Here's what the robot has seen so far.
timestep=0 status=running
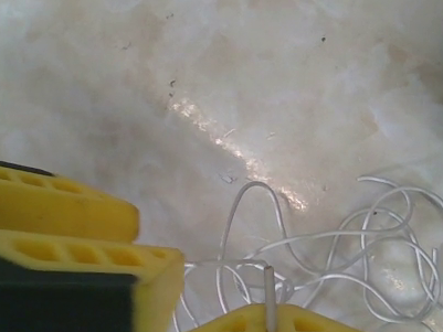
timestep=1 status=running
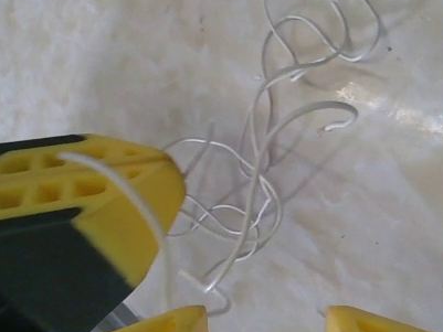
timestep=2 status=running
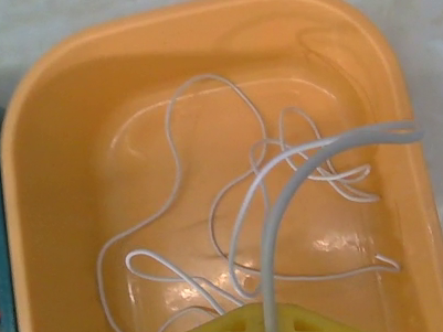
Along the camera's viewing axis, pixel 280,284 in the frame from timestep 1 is 21.7 cm out.
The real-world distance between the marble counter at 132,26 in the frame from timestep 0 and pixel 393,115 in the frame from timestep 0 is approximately 14.3 cm.
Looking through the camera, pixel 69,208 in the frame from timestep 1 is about 13.1 cm away.
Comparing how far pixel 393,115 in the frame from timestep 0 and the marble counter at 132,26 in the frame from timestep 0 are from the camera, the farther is the marble counter at 132,26 in the frame from timestep 0.
